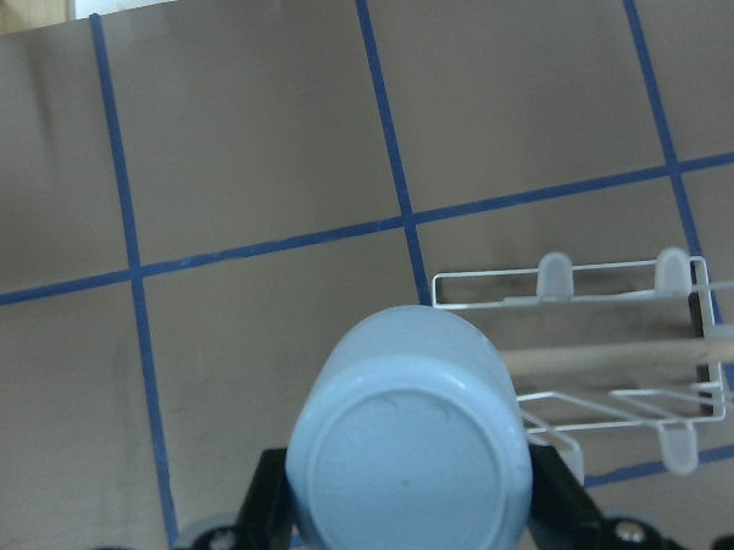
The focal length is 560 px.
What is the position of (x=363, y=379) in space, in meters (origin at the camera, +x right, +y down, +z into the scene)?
(-0.001, 0.025, 0.136)

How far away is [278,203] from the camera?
19.29 inches

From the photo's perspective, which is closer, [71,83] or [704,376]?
[704,376]

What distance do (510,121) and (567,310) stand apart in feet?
0.57

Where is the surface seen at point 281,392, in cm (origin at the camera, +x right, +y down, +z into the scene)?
(-7.2, 9.8, 47.2)

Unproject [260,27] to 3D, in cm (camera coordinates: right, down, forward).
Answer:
(-9.7, -22.5, 50.8)

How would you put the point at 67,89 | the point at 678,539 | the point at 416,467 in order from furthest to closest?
the point at 67,89 → the point at 678,539 → the point at 416,467

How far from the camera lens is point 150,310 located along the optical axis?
1.574 feet

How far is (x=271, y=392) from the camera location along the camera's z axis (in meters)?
0.47

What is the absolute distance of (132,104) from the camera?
0.50m

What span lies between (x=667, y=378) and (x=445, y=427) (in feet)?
1.36

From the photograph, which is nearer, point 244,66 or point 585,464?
point 585,464

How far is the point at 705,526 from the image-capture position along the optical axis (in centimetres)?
45.9

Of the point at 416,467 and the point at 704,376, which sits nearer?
the point at 416,467

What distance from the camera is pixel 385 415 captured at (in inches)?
5.38

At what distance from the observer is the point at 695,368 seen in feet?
1.55

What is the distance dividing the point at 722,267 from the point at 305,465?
47.3cm

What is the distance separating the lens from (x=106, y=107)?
1.642 ft

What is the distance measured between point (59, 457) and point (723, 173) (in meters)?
0.62

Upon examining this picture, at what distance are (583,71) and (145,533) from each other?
21.42 inches

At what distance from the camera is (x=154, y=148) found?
496 mm

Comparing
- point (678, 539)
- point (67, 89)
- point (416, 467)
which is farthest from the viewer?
point (67, 89)

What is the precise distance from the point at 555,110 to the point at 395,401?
1.425 ft
